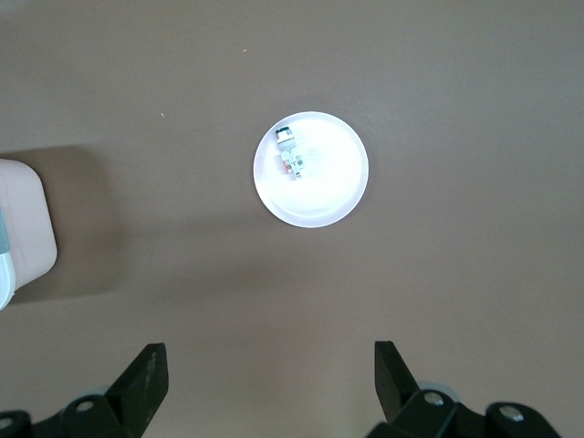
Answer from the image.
Q: Find the distance between point 148,369 and the camera. Tell me briefly.
A: Depth: 5.1 inches.
Q: Find the real distance, not the image one, between point 219,226 and point 148,369. Tell me briefly.
A: Somewhere around 18.8 inches.
Q: What distance separates point 281,409 from the camera? Tell me briefly.
A: Maybe 25.7 inches.
Q: Can you tell if point 349,257 is more than 11 inches away from the camera?
A: yep
Q: Report the depth value at point 73,355. Tell me briefly.
A: The depth is 25.1 inches.
Q: Point 281,409 is how far from point 349,257? Tell me briefly.
A: They're about 12.4 inches apart.
Q: From the viewpoint of this shot, is point 21,93 under 50 inches away?
A: yep
